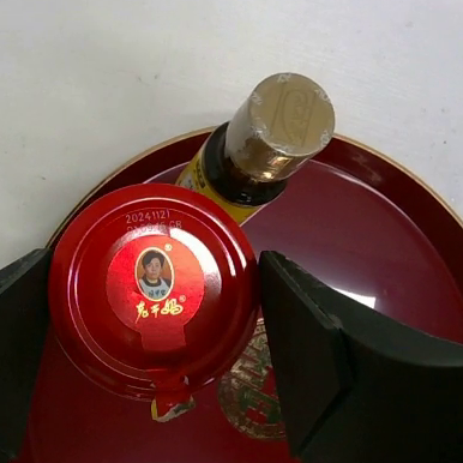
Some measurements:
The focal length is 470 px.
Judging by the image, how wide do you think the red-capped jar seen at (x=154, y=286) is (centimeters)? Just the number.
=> 6.4
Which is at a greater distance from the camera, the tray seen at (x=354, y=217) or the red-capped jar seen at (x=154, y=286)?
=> tray
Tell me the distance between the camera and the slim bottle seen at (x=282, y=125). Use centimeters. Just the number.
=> 14.2
